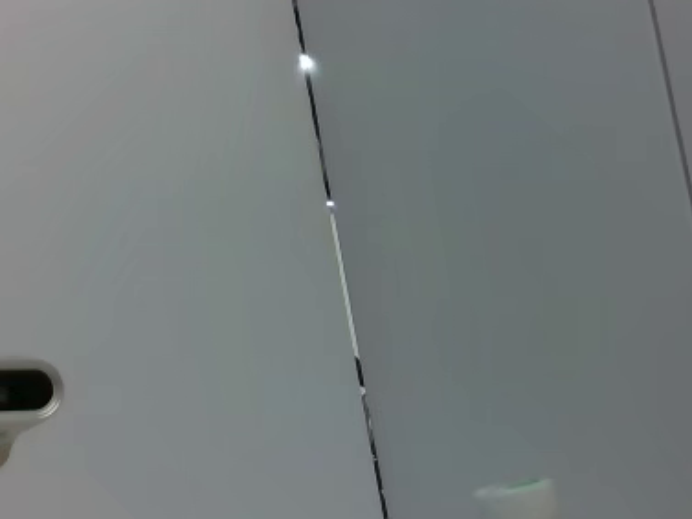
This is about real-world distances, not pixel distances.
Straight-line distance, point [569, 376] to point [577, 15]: 25.5 cm.
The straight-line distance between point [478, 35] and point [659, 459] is 34.3 cm.
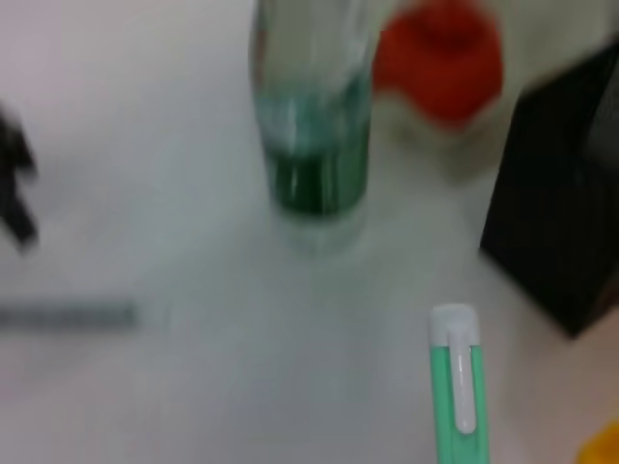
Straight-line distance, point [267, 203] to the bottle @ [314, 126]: 9.4 cm.
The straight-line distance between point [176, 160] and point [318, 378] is 17.7 cm.
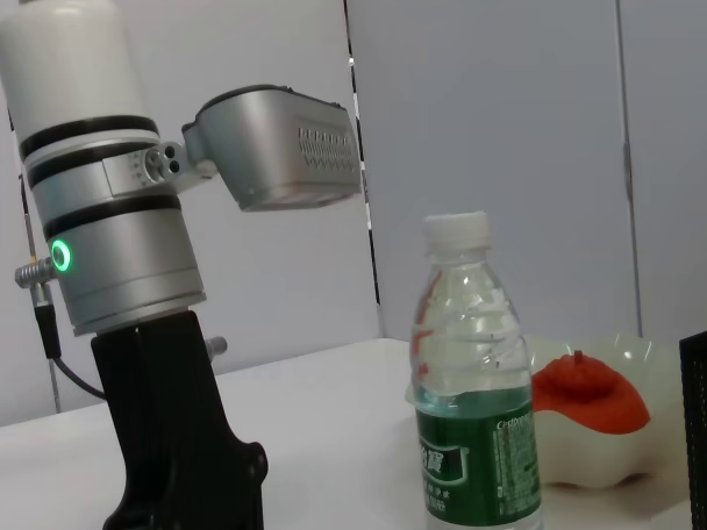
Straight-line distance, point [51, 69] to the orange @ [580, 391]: 34.8 cm.
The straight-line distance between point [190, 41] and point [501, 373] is 63.4 cm.
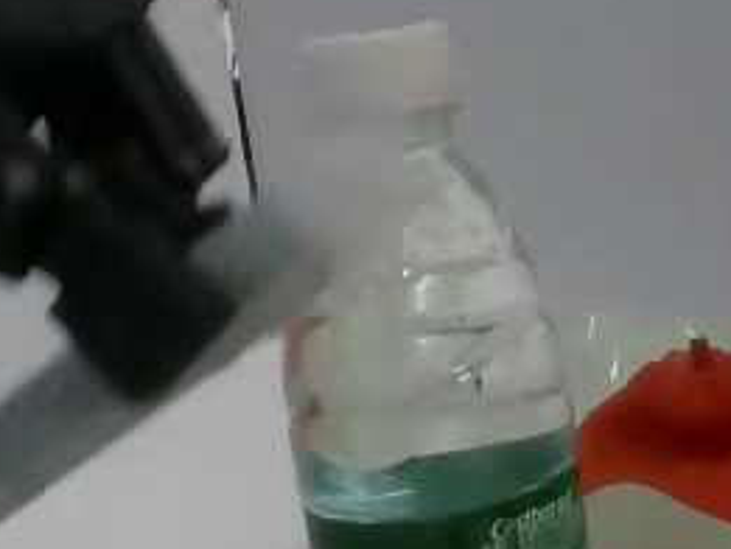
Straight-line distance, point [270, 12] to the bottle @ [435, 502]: 58.9 cm.
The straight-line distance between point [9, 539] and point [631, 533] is 32.3 cm.
